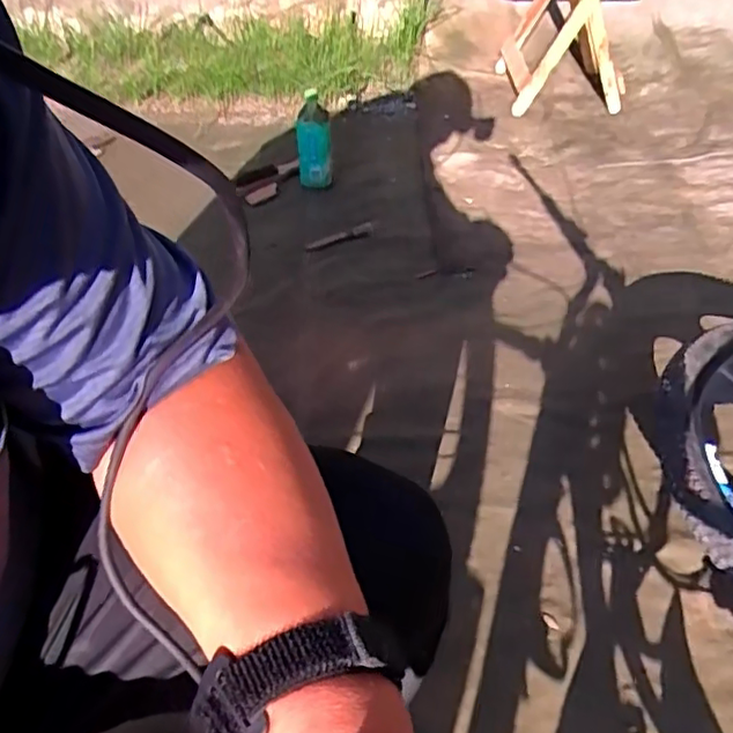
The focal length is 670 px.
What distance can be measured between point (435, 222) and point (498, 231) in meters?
0.138

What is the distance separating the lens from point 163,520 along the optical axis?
0.291 metres

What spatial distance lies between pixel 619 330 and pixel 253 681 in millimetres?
1073

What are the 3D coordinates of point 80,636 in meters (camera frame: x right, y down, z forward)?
(-0.154, 0.145, 0.362)

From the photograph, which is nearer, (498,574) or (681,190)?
(498,574)

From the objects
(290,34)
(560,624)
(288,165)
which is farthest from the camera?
(290,34)

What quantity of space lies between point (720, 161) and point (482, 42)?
103.8cm

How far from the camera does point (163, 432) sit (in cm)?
30.8

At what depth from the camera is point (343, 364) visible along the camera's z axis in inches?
47.72

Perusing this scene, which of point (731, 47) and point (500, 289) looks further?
point (731, 47)

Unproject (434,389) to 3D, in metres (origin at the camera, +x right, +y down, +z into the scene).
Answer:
(0.112, 0.037, 1.113)

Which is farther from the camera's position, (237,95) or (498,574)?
(237,95)

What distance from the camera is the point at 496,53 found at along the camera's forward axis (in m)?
2.105

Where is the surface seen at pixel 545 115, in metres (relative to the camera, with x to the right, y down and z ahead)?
(0.494, -0.696, 1.863)

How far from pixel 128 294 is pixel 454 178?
1.507 metres

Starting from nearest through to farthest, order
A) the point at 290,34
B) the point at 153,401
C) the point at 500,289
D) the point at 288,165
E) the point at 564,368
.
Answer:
1. the point at 153,401
2. the point at 564,368
3. the point at 500,289
4. the point at 288,165
5. the point at 290,34

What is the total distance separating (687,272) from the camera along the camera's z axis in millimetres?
1295

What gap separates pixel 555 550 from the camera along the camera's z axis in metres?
0.905

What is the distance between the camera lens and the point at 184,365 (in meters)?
0.311

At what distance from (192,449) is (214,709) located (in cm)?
10.7

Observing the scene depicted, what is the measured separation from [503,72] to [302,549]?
6.892ft

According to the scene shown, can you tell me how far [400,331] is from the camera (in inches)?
49.44

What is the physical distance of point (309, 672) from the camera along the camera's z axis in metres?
0.240
